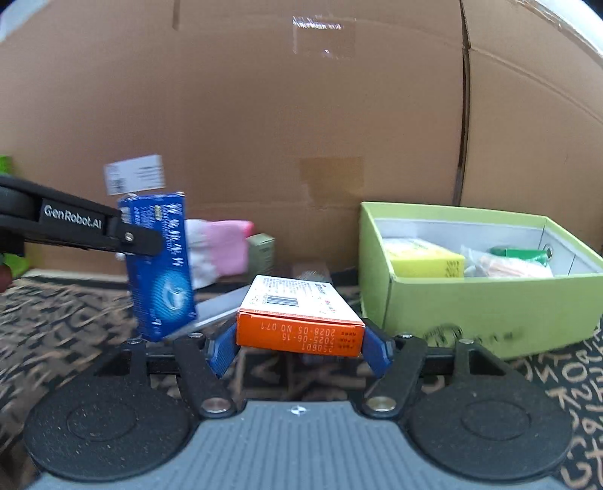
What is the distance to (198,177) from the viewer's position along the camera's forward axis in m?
0.294

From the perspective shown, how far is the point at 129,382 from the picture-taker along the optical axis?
5.7 centimetres

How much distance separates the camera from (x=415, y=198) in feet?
1.016

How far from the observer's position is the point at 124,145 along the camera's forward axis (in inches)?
10.74

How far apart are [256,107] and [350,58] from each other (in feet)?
0.378

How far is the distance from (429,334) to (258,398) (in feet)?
0.422

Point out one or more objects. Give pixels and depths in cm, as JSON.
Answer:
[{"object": "small olive box", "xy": [262, 253], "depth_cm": 30.7}, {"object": "green open box", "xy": [478, 300], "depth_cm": 15.9}]

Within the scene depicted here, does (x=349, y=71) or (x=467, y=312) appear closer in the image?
(x=467, y=312)

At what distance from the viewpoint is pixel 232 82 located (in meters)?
0.251

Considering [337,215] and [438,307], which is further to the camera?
[337,215]

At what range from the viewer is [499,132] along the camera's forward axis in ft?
0.869

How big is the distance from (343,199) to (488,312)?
0.199 m

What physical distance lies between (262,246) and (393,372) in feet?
0.808

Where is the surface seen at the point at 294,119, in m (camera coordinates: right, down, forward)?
(-0.004, -0.143, 0.271)

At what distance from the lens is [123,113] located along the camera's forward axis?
0.255 m

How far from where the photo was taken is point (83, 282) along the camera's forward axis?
1.016 feet

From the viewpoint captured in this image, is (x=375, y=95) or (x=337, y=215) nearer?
(x=375, y=95)

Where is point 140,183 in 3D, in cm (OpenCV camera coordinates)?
(-19.0, -8.7, 29.4)
